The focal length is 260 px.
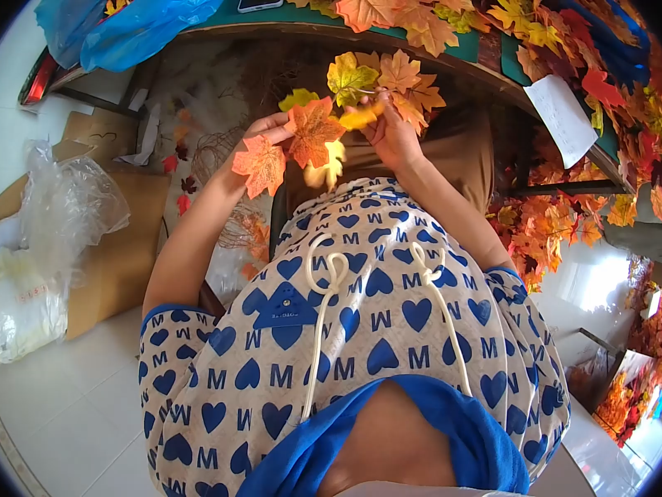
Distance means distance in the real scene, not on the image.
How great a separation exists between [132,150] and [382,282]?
1615 mm

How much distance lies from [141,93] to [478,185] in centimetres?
178.8

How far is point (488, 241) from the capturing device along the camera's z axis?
0.320 metres

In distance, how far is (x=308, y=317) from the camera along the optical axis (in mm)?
208

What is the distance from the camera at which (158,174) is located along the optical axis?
104.9 centimetres

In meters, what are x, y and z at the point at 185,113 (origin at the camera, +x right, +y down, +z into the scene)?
(-0.722, -0.675, 0.991)

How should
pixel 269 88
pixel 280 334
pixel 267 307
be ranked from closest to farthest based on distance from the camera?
pixel 280 334, pixel 267 307, pixel 269 88

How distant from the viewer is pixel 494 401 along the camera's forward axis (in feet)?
0.453

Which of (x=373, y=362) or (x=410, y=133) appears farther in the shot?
(x=410, y=133)

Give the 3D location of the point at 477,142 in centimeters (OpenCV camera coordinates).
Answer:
(32.9, -24.0, 47.2)

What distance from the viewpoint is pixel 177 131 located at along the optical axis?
1.038 meters

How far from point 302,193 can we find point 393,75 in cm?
25.7

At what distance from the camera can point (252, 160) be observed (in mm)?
280

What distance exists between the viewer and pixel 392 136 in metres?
0.334

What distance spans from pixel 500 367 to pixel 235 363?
0.215 m

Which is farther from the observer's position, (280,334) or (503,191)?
(503,191)

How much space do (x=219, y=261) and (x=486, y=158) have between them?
1024 millimetres

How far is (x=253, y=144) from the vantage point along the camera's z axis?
272 mm

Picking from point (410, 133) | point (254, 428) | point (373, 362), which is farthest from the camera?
point (410, 133)

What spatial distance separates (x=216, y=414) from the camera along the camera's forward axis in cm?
15.4

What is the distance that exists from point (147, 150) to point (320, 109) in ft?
4.354

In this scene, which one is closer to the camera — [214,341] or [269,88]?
[214,341]

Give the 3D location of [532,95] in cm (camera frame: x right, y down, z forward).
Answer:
(30.3, -23.2, 24.0)
